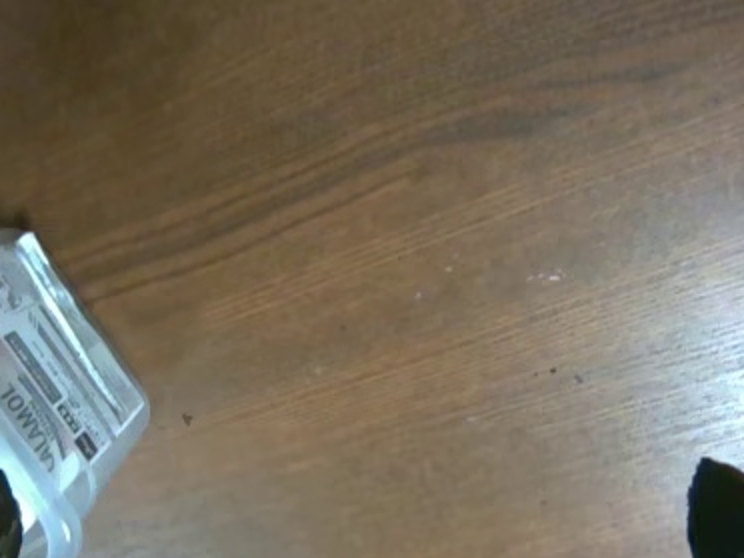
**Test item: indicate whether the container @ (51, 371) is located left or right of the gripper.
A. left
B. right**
A

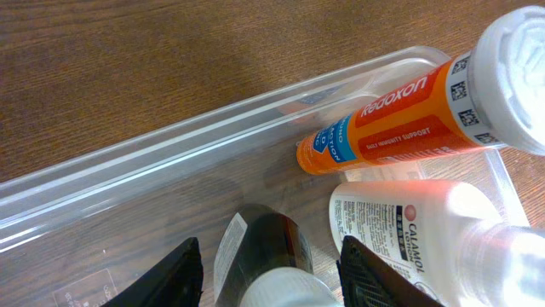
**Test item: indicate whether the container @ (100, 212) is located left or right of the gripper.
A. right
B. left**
B

